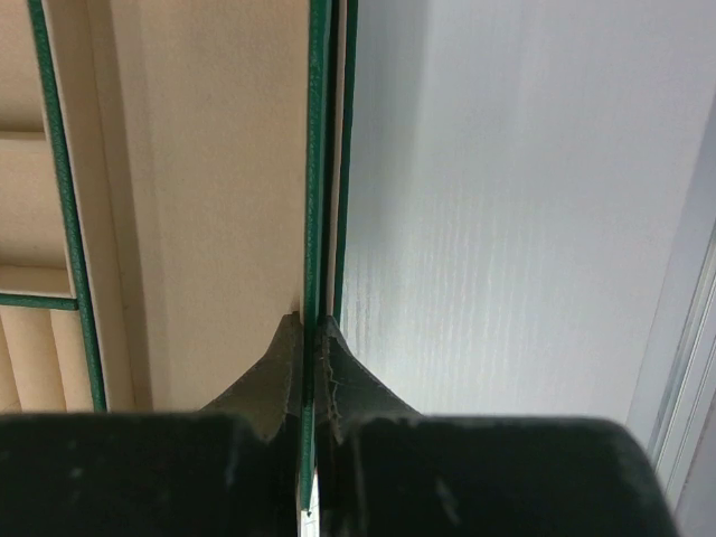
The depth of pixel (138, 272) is 14.2 centimetres.
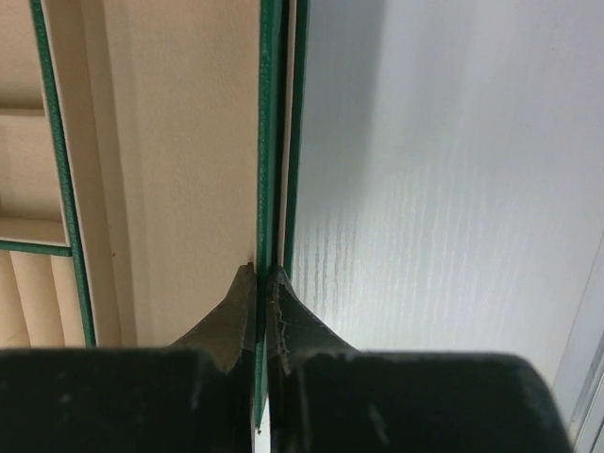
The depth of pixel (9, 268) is 14.3 centimetres.
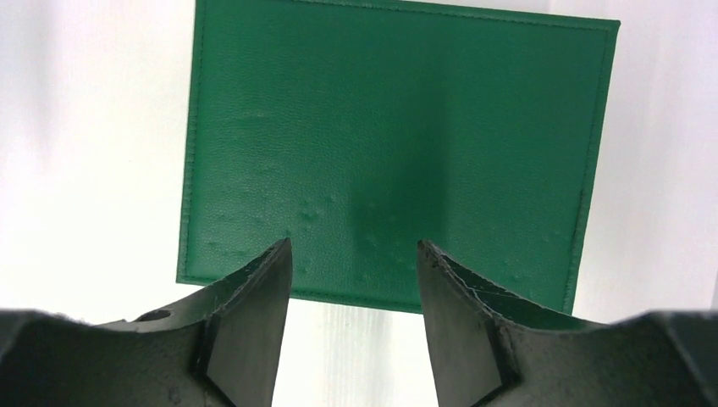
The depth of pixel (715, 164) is 27.7 centimetres.
